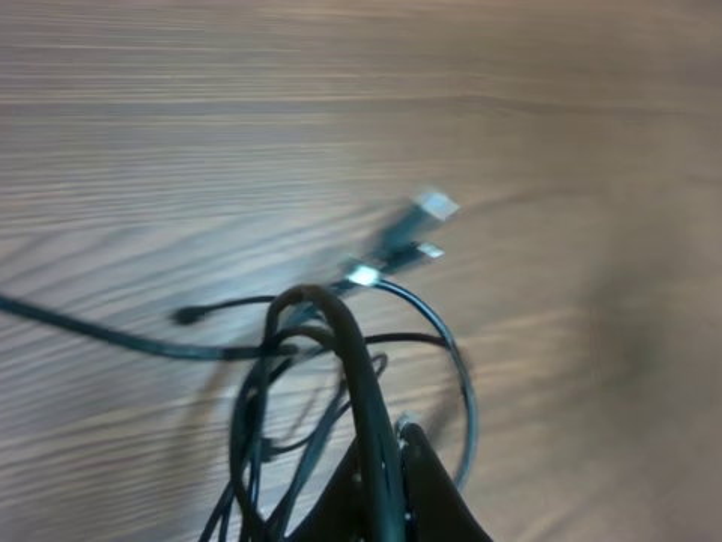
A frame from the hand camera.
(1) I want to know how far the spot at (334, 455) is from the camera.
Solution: 35.4 centimetres
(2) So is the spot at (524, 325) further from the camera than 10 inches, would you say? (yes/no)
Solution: yes
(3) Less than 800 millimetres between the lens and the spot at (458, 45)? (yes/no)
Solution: yes
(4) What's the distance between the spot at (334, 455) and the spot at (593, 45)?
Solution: 52.6 centimetres
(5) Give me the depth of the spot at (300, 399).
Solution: 35.4 centimetres
